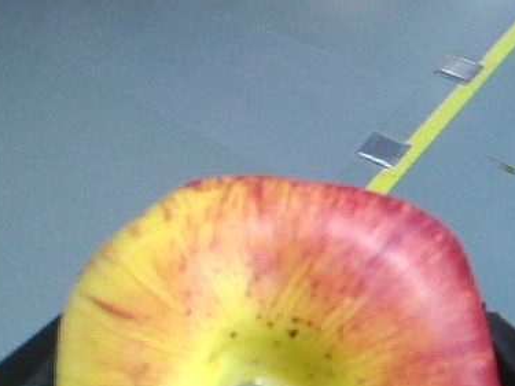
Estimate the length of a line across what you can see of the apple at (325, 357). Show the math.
True span ≈ 6.2 cm
Opposite edges: (58, 357), (493, 357)
Apparent span = 493 − 58 = 435 px
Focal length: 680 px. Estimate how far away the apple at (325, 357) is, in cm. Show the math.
Distance from the camera = focal length × true span ÷ apparent span = 680 × 6.2 ÷ 435 = 9.7 cm
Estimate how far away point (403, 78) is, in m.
2.045
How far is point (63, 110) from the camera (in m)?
2.008
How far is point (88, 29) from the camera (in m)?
2.299
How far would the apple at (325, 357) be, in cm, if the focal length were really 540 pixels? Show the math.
Distance from the camera = focal length × true span ÷ apparent span = 540 × 6.2 ÷ 435 = 7.7 cm
